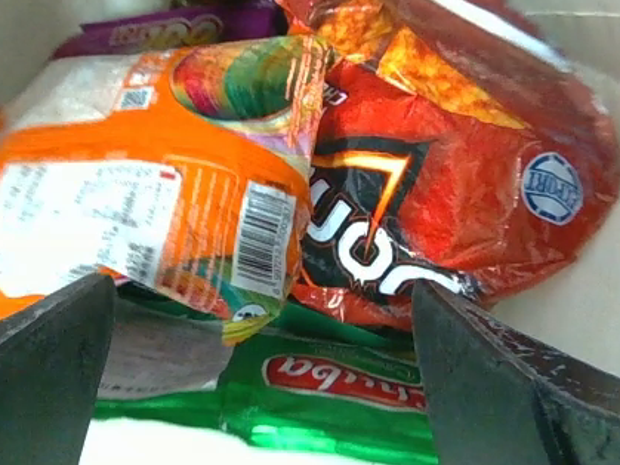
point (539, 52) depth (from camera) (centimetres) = 14.6
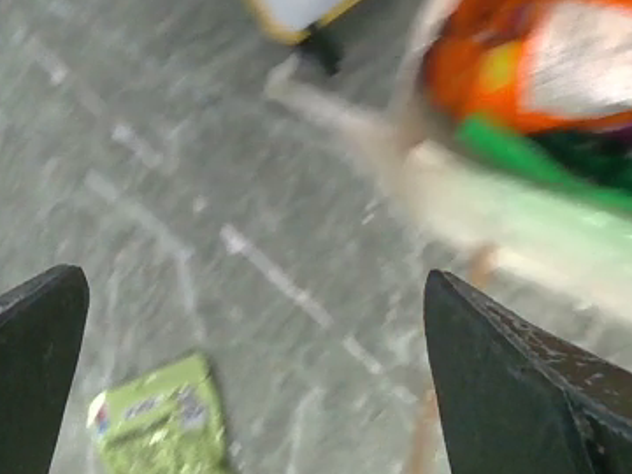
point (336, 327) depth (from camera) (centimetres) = 45.7
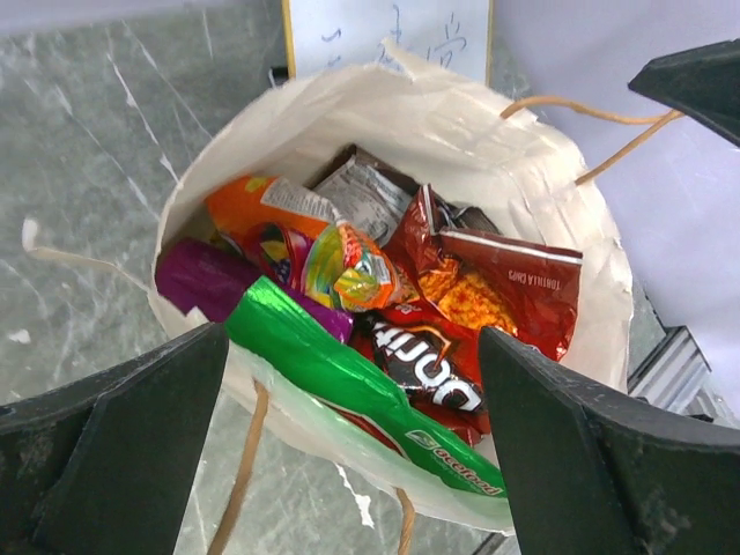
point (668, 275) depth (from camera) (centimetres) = 77.0
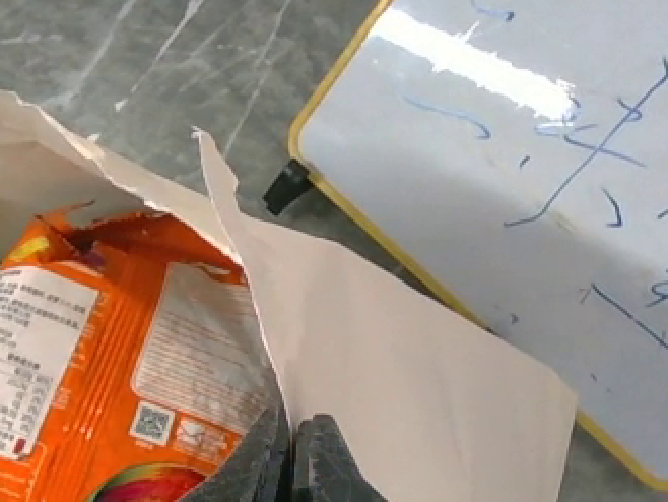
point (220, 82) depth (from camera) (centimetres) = 53.1
